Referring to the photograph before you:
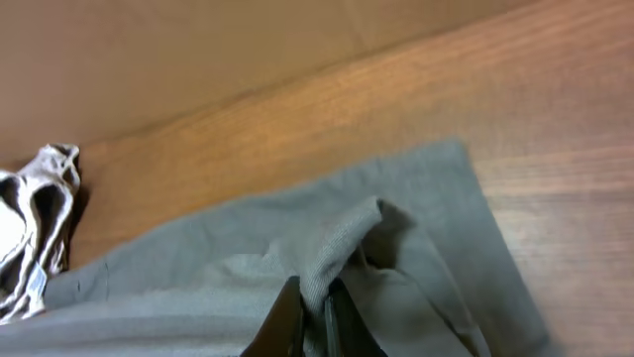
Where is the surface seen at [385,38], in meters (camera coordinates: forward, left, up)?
(0.307, -0.069, 0.133)

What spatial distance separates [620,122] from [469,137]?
91mm

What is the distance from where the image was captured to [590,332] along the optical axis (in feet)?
0.616

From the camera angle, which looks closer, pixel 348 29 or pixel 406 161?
pixel 406 161

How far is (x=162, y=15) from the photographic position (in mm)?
274

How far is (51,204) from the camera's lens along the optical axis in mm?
464

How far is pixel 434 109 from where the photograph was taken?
0.902ft

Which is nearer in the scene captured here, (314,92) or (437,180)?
(437,180)

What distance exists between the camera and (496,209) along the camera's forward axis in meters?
0.230

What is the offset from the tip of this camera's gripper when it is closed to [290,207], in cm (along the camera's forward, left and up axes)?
(21.0, 2.2, 0.6)

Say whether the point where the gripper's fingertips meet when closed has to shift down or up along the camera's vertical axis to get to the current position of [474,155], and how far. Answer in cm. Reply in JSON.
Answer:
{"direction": "up", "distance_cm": 5.2}

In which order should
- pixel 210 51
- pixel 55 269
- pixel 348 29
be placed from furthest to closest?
pixel 55 269 → pixel 210 51 → pixel 348 29

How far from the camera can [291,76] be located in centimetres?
36.2

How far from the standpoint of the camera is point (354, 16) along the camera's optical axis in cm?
28.1

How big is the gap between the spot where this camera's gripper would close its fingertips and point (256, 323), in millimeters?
151

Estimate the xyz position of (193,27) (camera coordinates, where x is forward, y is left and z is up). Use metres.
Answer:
(0.288, 0.109, 0.135)

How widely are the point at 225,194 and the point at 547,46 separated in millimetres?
323

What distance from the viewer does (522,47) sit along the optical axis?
257 mm

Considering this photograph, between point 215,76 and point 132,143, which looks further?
point 132,143

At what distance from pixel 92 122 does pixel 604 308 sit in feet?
1.895

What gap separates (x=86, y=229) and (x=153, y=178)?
5.49 inches

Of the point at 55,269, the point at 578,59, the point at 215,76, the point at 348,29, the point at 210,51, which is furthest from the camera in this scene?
the point at 55,269

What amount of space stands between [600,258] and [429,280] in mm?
102

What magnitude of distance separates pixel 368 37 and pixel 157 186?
1.028ft

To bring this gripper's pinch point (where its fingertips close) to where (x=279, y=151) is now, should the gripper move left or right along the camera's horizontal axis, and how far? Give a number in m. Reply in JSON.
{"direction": "left", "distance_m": 0.036}

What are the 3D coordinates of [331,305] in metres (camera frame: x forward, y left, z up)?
(0.073, -0.004, -0.029)

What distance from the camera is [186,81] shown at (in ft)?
1.201
